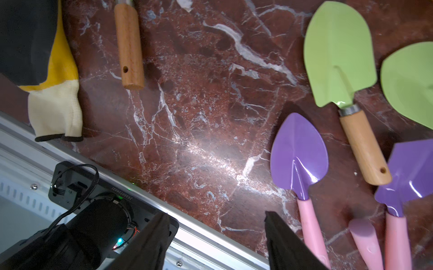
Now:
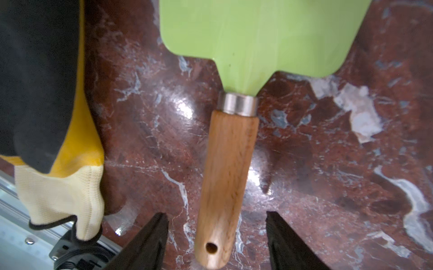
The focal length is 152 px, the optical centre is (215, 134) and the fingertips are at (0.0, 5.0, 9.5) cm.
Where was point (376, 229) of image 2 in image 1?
[229, 63]
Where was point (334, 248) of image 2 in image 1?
[221, 91]
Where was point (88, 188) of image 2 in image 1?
[69, 94]
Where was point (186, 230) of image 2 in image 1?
[136, 120]
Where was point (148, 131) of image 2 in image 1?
[97, 47]
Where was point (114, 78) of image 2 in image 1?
[77, 23]
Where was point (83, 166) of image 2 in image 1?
[66, 81]
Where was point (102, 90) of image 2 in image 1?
[73, 31]
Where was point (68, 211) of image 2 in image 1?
[60, 127]
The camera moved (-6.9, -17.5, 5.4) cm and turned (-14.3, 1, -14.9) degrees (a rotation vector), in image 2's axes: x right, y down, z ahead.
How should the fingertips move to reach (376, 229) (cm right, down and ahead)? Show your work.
Same point in image 1: (229, 63)
Lens distortion: small
Without the rotation = (229, 63) rotated by (14.3, -1, 14.9) degrees = (255, 17)
Parallax in y = 17 - 229 = -212 px
Pixels from centre = 17 - 134 = -117 px
Depth = (focal length × move down - pixels from centre × move ahead) / parallax = (152 × (-17.5) - (-117) × 5.4) / (-212) = (-2660 - (-631.8)) / (-212) = -2028.2 / (-212) = 9.6 cm
Right of the camera ≈ 10.2 cm
Down from the camera ≈ 5.7 cm
Offset = (right, down, depth) - fingertips = (10.2, 5.7, 9.6) - (0.0, 5.0, 9.5) = (10.2, 0.7, 0.1) cm
Would closing now pinch that exact spot? no
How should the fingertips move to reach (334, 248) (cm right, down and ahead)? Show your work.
Same point in image 1: (221, 91)
Lens distortion: small
Without the rotation = (221, 91) rotated by (14.3, -1, 14.9) degrees = (236, 50)
Parallax in y = 50 - 248 = -198 px
Pixels from centre = 50 - 134 = -84 px
Depth = (focal length × move down - pixels from centre × move ahead) / parallax = (152 × (-17.5) - (-84) × 5.4) / (-198) = (-2660 - (-453.6)) / (-198) = -2206.4 / (-198) = 11.1 cm
Right of the camera ≈ 8.7 cm
Down from the camera ≈ 7.9 cm
Offset = (right, down, depth) - fingertips = (8.7, 7.9, 11.1) - (0.0, 5.0, 9.5) = (8.7, 2.9, 1.6) cm
Would closing now pinch that exact spot? no
